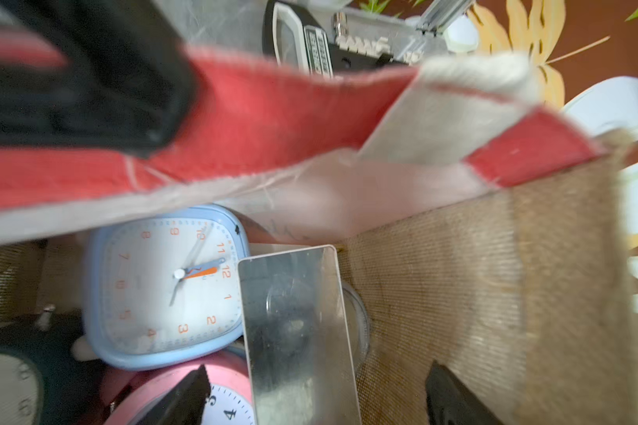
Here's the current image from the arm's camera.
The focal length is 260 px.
jaw tip to the blue alarm clock at pixel 169,285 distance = 10.8 centimeters
jaw tip to the pink alarm clock at pixel 230,419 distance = 9.5 centimeters
